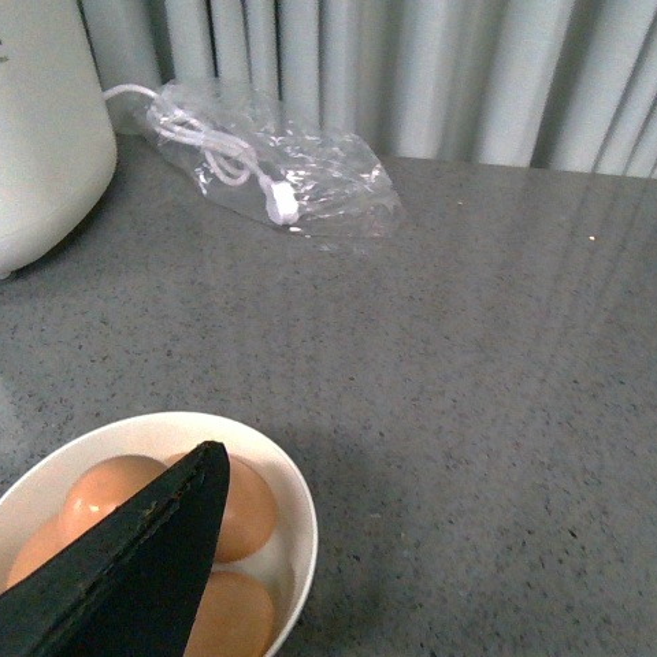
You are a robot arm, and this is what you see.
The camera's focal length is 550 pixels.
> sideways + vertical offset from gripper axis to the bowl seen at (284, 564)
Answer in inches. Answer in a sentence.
The sideways and vertical offset from the gripper's axis to the bowl seen at (284, 564) is 2.0 inches to the left and 4.5 inches down.
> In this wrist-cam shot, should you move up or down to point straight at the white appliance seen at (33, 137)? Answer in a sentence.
In the gripper's camera frame, the direction toward the white appliance seen at (33, 137) is up.
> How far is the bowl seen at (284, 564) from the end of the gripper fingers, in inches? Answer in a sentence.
The gap between the jaw tips and the bowl seen at (284, 564) is about 5.5 inches.
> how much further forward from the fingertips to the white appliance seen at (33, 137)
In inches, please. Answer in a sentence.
The white appliance seen at (33, 137) lies ahead of the gripper tips, along the gripper axis, by 9.9 inches.
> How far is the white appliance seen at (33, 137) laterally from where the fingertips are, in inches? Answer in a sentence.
The side-to-side move that centers the gripper on the white appliance seen at (33, 137) is 8.5 inches to the left.
